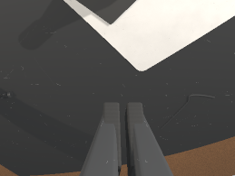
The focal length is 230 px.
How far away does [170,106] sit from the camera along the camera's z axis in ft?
1.913

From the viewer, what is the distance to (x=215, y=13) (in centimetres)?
38.5

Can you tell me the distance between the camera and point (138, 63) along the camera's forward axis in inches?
18.31

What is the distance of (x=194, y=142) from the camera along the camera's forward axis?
754 mm

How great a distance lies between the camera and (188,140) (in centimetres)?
73.8

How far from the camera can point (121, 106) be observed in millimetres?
568

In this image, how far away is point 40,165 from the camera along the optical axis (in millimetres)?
838

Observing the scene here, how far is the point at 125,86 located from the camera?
515 millimetres
